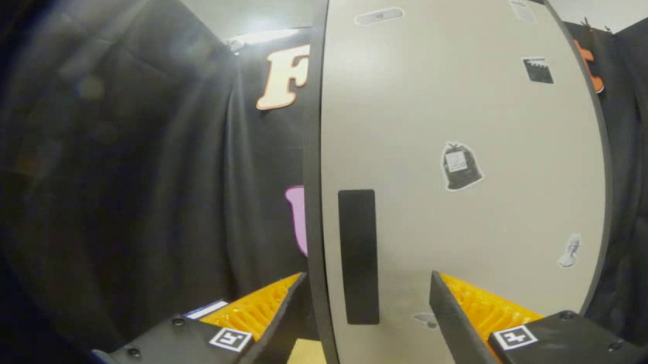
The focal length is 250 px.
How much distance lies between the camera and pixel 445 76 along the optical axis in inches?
7.55

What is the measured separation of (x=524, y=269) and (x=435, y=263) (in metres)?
0.096

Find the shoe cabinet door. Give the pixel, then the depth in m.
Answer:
(464, 195), 0.187 m

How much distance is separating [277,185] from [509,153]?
28.59 inches

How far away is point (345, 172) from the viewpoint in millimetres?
207

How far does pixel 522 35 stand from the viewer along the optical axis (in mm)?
172

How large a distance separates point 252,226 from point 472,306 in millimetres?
806

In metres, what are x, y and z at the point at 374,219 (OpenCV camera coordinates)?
(0.040, 0.035, 0.202)

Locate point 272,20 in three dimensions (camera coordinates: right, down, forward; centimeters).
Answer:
(-47.8, -139.0, 154.7)

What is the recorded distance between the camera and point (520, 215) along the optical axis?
0.175 metres

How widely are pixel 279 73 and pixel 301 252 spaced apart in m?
0.738

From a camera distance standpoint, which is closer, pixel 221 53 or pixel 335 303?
pixel 335 303

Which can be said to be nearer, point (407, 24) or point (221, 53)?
point (407, 24)

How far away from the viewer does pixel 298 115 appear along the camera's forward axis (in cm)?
84.9

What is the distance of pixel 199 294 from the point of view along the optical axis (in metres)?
0.664

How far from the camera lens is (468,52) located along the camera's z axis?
187mm

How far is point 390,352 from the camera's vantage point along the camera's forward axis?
0.635ft
